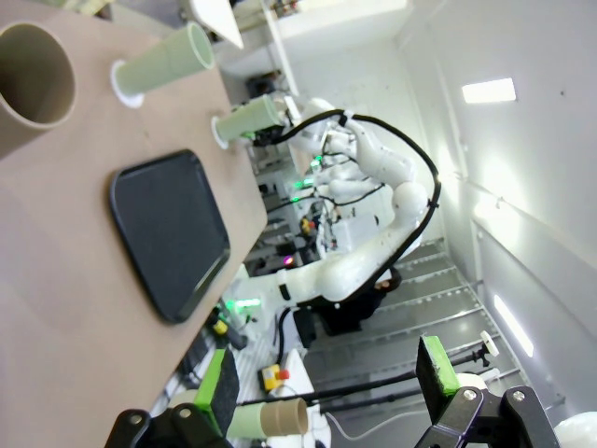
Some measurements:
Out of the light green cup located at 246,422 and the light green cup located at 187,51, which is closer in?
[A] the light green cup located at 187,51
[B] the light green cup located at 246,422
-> [A] the light green cup located at 187,51
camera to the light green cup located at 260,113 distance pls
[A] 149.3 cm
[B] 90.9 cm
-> [B] 90.9 cm
